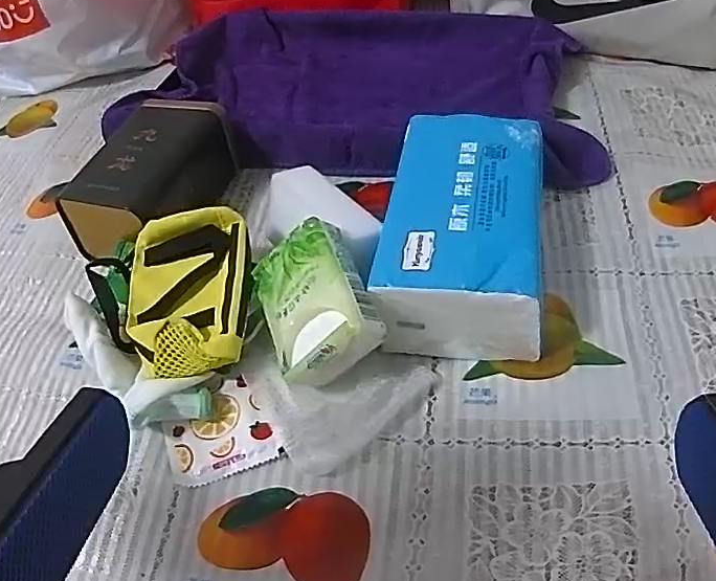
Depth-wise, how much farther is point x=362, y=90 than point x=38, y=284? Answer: 11.2 cm
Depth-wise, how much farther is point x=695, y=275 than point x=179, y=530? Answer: 6.6 cm
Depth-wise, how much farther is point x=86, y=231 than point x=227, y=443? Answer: 9.6 cm
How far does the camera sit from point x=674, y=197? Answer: 41.1 cm
